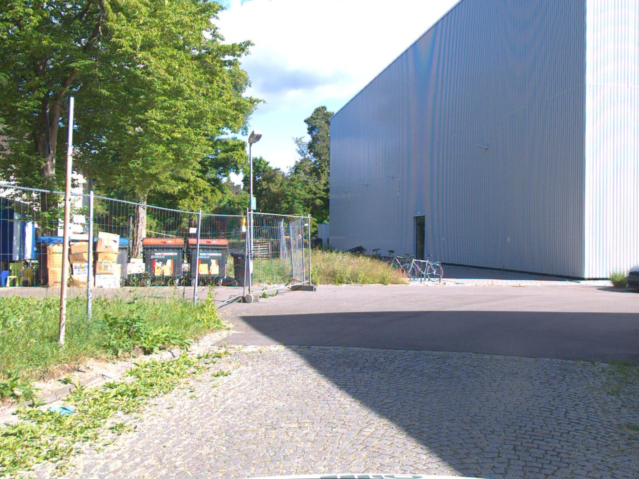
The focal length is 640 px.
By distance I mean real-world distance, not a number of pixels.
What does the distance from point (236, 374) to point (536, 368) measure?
11.5 ft

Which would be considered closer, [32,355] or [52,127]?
[32,355]

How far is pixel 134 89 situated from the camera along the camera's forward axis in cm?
2110

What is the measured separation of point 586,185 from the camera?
24403 mm

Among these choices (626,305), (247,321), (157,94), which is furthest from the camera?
(157,94)

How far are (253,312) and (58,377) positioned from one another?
6690 mm

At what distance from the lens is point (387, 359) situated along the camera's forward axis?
8041 millimetres

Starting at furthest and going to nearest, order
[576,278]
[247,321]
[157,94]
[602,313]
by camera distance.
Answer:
[576,278]
[157,94]
[602,313]
[247,321]

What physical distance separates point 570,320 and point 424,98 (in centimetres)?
3174

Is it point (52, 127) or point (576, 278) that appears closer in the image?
point (52, 127)

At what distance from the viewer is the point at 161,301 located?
9988 millimetres

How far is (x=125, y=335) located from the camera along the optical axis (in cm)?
809

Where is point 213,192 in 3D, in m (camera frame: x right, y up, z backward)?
(-9.81, 4.15, -59.88)

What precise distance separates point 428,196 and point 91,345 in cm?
3542

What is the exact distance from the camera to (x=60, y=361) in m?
6.91

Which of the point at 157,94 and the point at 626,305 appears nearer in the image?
the point at 626,305

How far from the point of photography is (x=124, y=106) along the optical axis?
77.8ft

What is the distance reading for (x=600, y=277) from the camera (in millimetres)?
24622

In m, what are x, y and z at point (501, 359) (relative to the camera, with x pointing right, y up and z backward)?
(2.30, -1.44, -8.08)

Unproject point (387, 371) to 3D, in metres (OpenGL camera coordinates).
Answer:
(0.77, -1.43, -7.34)

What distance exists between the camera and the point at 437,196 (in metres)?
39.8

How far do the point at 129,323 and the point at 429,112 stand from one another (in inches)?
1394

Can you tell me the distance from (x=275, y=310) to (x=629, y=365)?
7.42m
